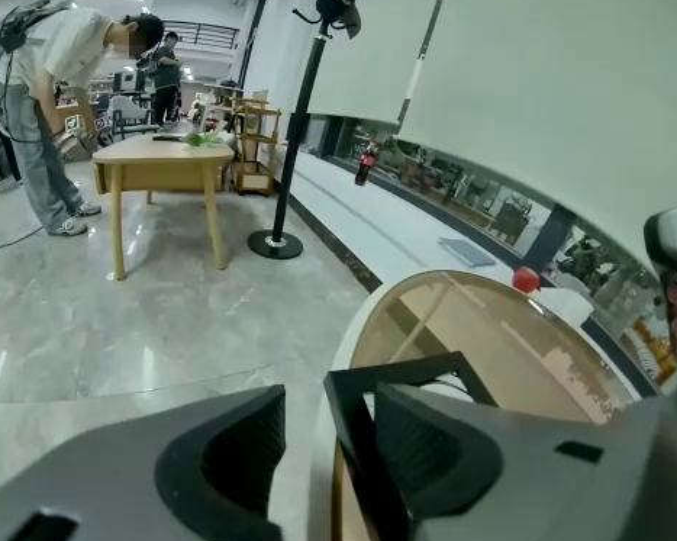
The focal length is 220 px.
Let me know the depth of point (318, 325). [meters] 0.763 m
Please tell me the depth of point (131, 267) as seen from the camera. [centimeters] 69.6 cm
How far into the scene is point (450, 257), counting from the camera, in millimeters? 668 mm
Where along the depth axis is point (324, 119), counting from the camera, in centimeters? 185.8 cm
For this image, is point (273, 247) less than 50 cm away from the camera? no
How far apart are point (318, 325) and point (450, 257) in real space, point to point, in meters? 0.504 m
